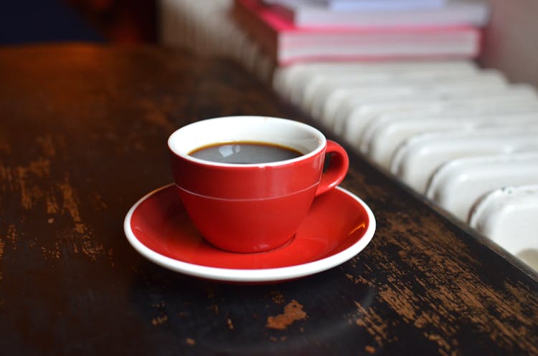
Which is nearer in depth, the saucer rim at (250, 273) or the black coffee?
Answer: saucer rim
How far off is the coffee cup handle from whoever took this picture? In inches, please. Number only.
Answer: 23.7
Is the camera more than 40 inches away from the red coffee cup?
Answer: no
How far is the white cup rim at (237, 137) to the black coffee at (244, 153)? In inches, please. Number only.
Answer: 0.7
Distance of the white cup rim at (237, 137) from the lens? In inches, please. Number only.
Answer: 23.5
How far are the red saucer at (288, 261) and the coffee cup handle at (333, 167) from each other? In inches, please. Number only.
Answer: 3.1
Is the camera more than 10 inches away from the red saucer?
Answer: yes
